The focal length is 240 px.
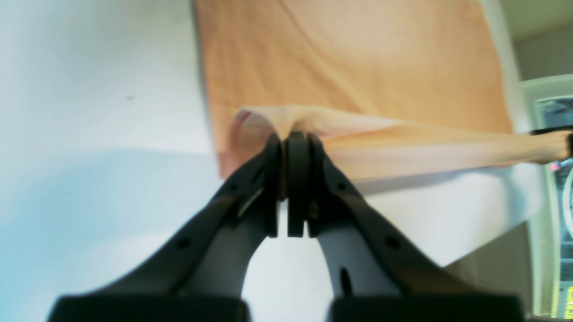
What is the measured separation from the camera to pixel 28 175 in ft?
0.41

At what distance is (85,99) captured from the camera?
0.14 m

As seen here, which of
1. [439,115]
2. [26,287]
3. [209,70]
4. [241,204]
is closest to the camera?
[241,204]

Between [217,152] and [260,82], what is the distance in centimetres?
7.2

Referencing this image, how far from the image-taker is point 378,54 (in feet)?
1.01

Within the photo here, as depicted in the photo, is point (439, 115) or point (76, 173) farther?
point (439, 115)

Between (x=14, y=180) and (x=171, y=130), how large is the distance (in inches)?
3.18

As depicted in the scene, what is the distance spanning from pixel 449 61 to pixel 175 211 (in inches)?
19.05

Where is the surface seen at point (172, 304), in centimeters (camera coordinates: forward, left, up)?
(3.9, 1.9, -2.3)

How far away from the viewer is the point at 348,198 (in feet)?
0.26

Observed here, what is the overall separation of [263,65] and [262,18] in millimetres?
46

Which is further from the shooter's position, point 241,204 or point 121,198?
point 121,198

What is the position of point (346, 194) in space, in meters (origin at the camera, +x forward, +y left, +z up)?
(0.082, -0.019, -0.011)

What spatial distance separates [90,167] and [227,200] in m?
0.11

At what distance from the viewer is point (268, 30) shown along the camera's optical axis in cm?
21.6

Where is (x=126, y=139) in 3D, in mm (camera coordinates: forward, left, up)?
(150, 102, 15)

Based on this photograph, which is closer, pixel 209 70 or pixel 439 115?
pixel 209 70

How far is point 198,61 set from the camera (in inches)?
7.04

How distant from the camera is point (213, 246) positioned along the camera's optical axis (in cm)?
6.4

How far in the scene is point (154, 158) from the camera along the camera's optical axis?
157 millimetres

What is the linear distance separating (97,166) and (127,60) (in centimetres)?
7.0

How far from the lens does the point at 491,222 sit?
426 millimetres

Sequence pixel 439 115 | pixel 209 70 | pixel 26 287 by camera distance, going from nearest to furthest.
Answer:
pixel 26 287 → pixel 209 70 → pixel 439 115
